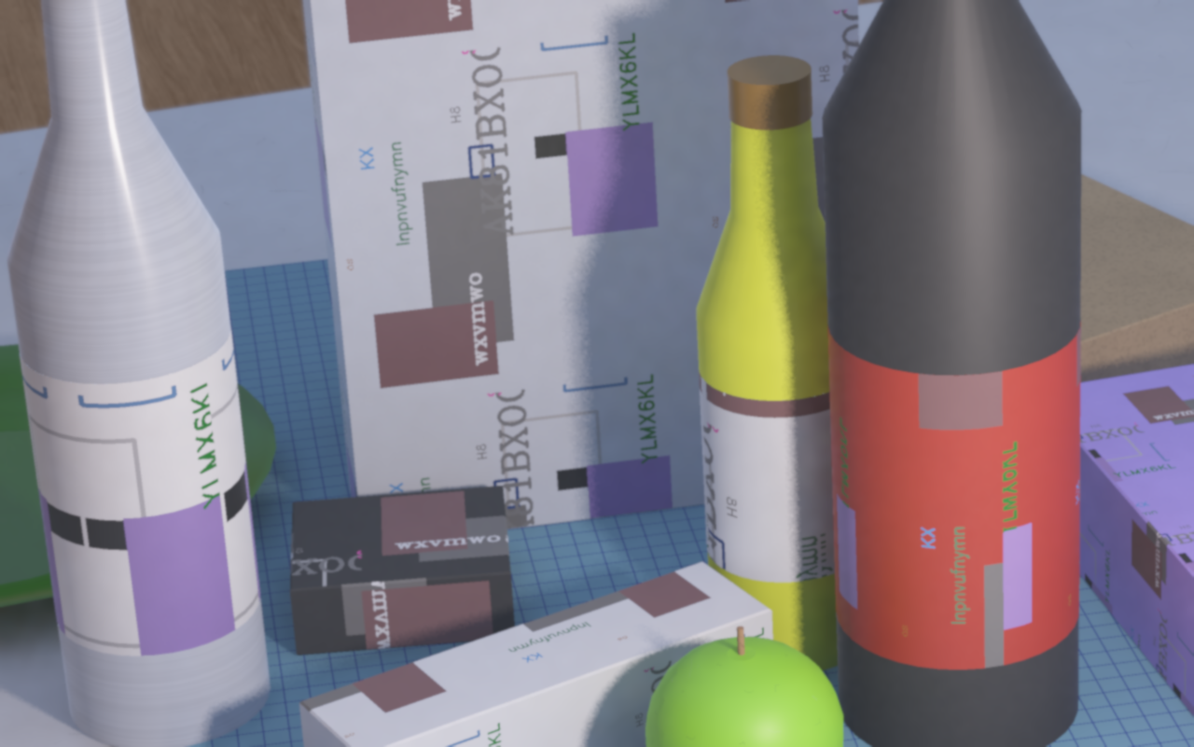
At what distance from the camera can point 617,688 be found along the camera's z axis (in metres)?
1.244

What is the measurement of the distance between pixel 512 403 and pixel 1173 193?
1.476ft

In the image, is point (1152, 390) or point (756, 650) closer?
point (756, 650)

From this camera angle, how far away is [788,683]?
1.184 metres

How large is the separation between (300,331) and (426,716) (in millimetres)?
426

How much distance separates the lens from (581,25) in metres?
1.334

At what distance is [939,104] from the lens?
3.746 feet

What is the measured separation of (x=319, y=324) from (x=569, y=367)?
0.824ft

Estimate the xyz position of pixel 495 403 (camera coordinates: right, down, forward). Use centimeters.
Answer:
(-4.1, 1.2, 139.6)

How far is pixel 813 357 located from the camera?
125.0cm

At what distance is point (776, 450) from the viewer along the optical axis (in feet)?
4.145

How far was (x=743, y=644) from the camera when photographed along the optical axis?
119.2 centimetres

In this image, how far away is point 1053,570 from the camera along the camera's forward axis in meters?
1.221

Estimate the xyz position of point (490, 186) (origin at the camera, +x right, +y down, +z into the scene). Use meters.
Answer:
(-0.042, -0.073, 1.356)

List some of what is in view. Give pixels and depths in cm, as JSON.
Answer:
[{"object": "box", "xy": [400, 570], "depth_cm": 133.4}]

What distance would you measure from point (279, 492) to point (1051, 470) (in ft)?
1.284

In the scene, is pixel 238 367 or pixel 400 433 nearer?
pixel 400 433

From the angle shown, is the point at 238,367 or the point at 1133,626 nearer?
the point at 1133,626
